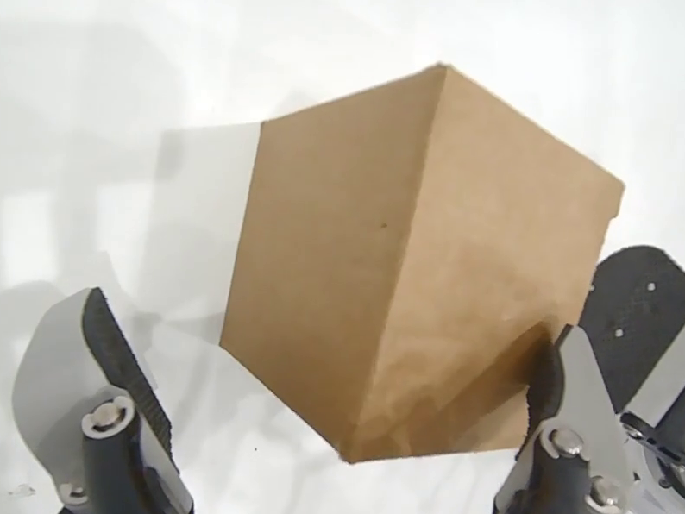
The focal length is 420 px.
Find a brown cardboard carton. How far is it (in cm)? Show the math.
Position in the image: (420, 241)
Edges: (337, 448), (471, 81)
Apparent size = √((471 - 337)² + (448 - 81)²) = 391 px
Real size ≈ 8.3 cm
Distance = focal length · real size / apparent size = 420 · 8.3 / 391 = 8.9 cm
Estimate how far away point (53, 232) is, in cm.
11.3
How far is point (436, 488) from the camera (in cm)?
24.5
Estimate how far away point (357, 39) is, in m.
0.150
